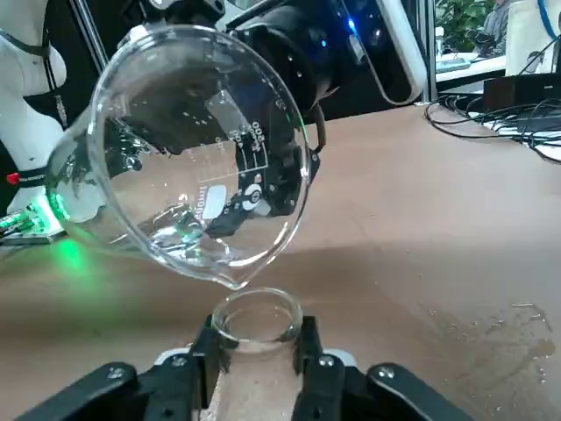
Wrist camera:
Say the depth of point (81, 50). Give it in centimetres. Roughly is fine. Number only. 123
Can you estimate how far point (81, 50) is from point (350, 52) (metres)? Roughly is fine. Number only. 1.34
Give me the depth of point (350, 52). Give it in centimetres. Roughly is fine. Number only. 25
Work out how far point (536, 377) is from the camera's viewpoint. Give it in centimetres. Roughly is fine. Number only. 26
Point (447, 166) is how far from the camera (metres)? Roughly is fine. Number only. 0.67
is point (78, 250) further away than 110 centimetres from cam No.
